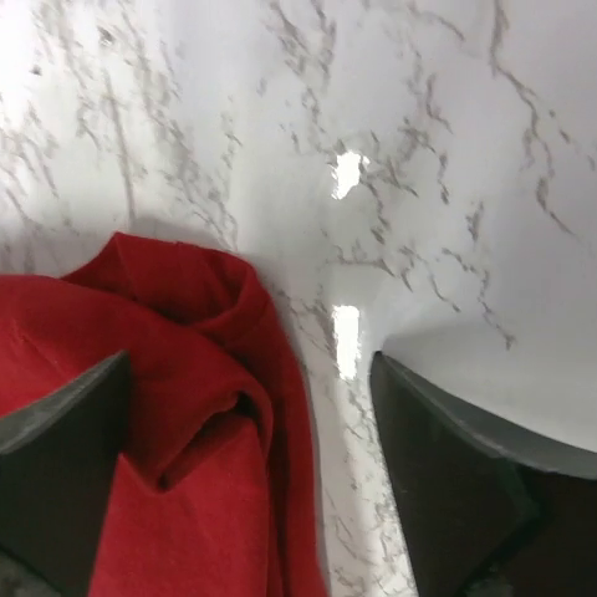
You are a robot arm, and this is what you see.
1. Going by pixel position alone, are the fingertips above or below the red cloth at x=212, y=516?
Above.
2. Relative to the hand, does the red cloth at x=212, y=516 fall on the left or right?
Left.
